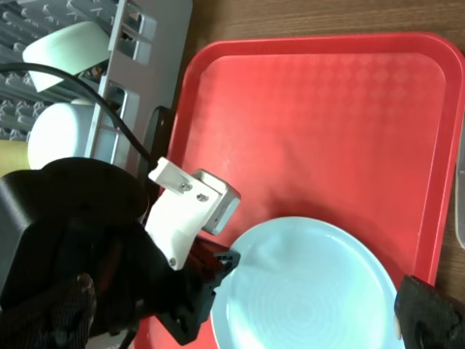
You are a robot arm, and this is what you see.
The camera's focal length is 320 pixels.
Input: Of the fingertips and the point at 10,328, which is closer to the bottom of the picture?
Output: the point at 10,328
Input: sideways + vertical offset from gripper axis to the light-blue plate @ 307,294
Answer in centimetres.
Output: 6.0 cm to the right, 16.4 cm down
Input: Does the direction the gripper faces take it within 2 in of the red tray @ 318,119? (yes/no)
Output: no
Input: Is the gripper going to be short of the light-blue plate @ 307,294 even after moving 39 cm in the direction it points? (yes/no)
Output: no
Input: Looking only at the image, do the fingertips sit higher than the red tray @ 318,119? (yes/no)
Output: no
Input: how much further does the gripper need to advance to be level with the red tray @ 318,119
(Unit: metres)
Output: 0.250 m
